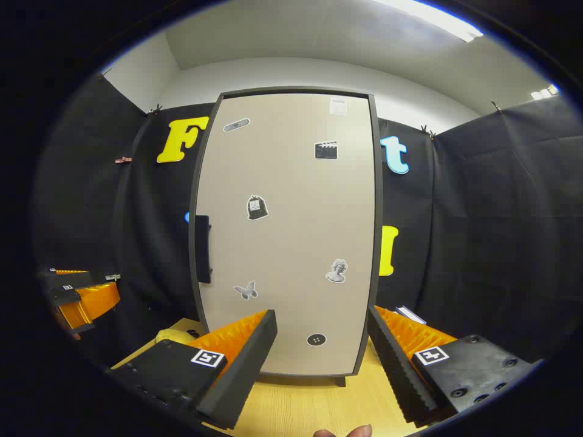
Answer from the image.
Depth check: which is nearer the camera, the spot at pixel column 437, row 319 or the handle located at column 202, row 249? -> The handle located at column 202, row 249
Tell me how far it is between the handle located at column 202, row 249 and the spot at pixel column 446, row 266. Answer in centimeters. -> Approximately 113.4 cm
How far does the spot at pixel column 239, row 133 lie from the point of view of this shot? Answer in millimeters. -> Approximately 380 mm
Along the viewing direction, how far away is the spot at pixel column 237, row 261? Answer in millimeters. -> Approximately 362 mm
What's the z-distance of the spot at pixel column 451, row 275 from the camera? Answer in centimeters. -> Approximately 74.6 cm
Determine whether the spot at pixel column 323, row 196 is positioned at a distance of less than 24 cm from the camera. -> No
